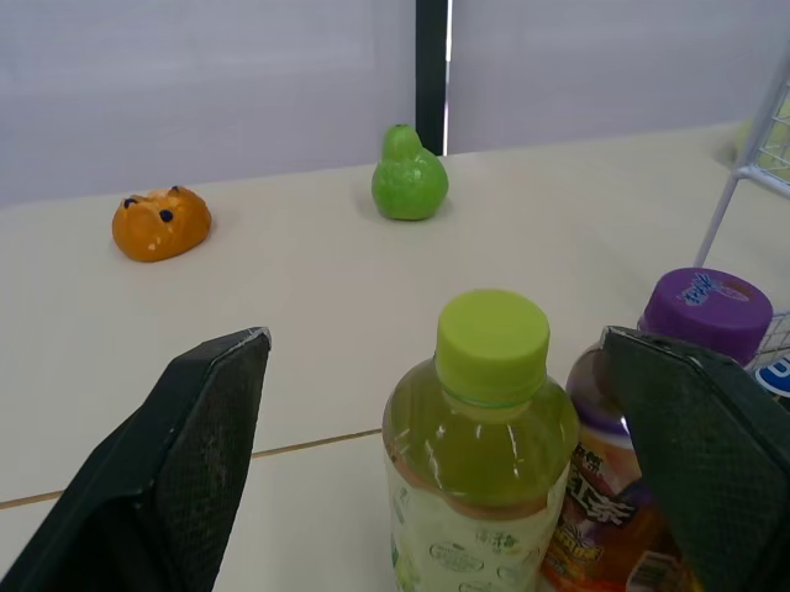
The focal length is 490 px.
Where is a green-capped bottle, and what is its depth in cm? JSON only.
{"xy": [480, 458], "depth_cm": 12.9}
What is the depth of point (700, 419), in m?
0.070
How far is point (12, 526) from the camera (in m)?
0.253
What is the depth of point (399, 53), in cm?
67.6
